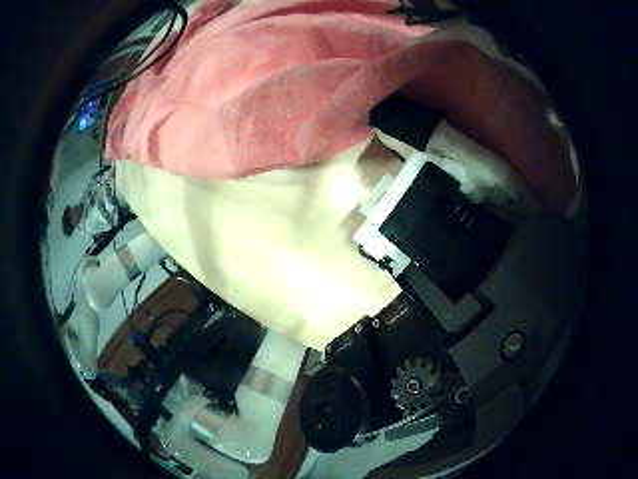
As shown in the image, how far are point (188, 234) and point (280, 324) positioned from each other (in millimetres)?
218

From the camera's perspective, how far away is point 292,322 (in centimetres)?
22.3

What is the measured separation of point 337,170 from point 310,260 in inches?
3.55

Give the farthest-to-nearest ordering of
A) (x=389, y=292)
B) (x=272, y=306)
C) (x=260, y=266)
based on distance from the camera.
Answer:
(x=272, y=306) → (x=260, y=266) → (x=389, y=292)

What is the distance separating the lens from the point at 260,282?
19.5 cm

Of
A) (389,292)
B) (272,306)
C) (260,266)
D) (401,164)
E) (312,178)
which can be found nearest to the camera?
(401,164)

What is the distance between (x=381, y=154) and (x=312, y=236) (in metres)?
0.089

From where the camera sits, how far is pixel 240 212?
0.489 ft

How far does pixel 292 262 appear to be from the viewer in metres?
0.161

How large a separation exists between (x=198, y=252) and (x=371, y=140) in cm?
27.9

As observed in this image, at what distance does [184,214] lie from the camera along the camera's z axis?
0.594 feet

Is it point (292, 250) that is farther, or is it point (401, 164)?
point (292, 250)

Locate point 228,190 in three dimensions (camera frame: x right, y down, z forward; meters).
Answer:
(-0.089, -0.047, 0.140)

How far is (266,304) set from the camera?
0.716ft

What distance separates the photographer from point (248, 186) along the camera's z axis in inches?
5.22

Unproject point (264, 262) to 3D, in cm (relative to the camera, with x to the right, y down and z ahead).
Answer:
(-5.9, 3.2, 17.3)

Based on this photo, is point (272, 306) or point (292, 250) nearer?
point (292, 250)

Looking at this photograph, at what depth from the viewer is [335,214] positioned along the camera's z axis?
0.123 metres

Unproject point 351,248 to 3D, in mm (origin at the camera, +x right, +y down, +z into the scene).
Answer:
(34, 12, 134)

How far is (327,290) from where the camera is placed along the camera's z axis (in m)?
0.167

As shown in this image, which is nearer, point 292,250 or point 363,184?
point 363,184

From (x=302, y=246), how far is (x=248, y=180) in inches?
3.23

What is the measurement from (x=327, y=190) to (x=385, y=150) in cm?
5.3
